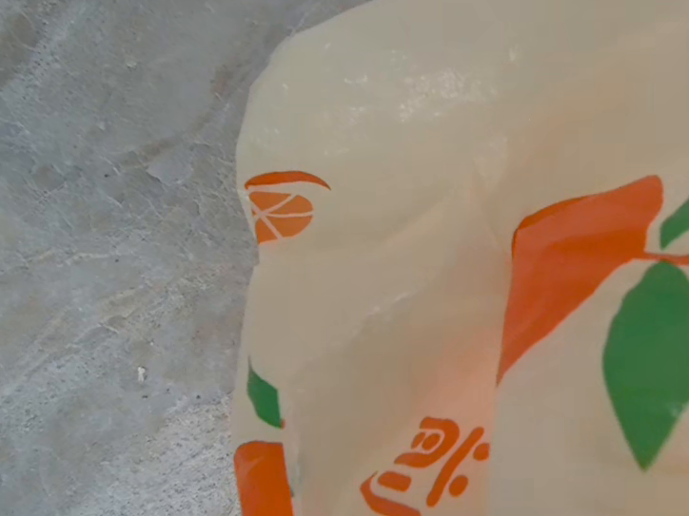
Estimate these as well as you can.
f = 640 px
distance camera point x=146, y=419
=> From the lens, point x=146, y=419 is about 27.8 cm away.
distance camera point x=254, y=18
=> From the lens, point x=254, y=18 is about 30.5 cm away.
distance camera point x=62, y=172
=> From the lens, point x=62, y=172 is about 29.5 cm away.
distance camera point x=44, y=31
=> From the lens, point x=44, y=31 is about 30.5 cm away.
